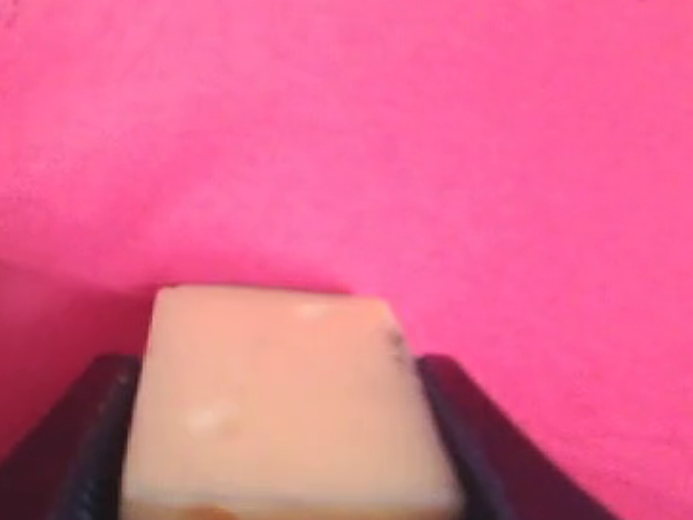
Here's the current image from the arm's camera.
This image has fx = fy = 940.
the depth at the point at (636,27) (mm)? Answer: Estimated at 145mm.
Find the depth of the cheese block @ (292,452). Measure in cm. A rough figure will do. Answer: Roughly 9cm.
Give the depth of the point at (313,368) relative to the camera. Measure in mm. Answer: About 105mm from the camera.
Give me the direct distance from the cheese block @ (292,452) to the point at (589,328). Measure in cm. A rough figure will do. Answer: 7cm
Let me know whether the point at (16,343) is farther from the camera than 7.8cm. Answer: yep
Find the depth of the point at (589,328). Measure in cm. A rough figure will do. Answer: Its depth is about 14cm.
